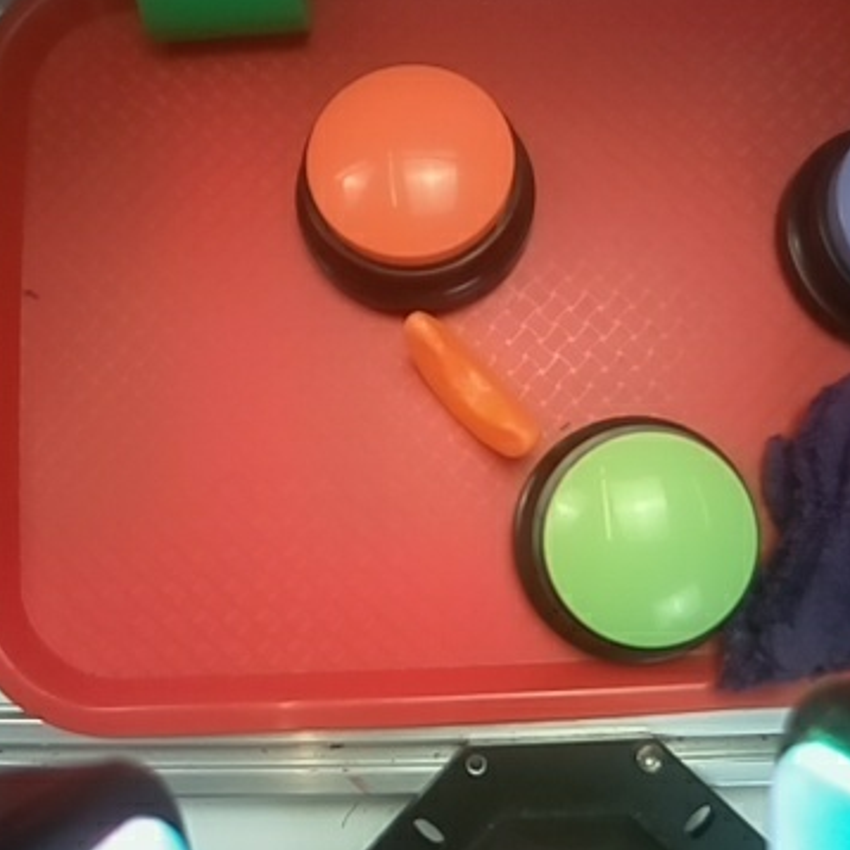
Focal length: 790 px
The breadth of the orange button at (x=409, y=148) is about 6.8 cm.
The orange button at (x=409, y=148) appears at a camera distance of 25.4 cm.
